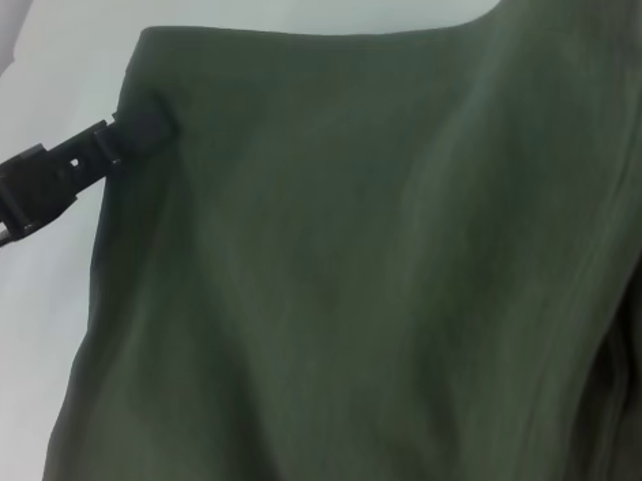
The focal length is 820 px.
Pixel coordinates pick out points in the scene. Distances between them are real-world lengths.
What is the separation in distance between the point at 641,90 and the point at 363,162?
0.366 ft

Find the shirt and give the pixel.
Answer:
(389,281)

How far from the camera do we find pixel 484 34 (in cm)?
30.1

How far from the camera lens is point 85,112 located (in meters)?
0.568

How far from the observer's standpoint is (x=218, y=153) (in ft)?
1.276

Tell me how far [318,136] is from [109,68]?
27.2 centimetres

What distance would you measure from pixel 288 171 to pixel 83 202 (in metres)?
0.210

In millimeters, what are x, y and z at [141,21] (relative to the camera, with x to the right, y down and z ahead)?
(-121, -148, 556)

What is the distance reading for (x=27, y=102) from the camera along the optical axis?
664 mm

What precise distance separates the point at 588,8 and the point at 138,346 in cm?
23.0

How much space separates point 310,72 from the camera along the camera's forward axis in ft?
1.212

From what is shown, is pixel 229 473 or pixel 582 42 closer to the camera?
pixel 582 42

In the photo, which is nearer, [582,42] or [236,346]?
[582,42]

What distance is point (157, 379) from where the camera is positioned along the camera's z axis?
0.346 metres

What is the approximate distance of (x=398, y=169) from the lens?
0.997ft

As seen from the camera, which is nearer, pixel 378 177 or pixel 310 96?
pixel 378 177

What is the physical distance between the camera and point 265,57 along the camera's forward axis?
0.394 meters

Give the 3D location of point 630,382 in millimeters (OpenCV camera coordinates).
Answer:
(78, 36, 210)
